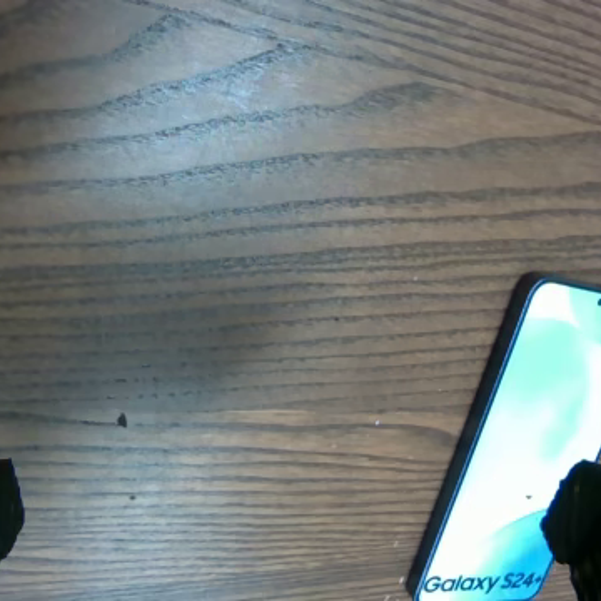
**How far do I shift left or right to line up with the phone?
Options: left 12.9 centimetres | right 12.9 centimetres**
right 12.9 centimetres

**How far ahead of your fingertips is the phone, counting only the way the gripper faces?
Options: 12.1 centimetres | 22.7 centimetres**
12.1 centimetres

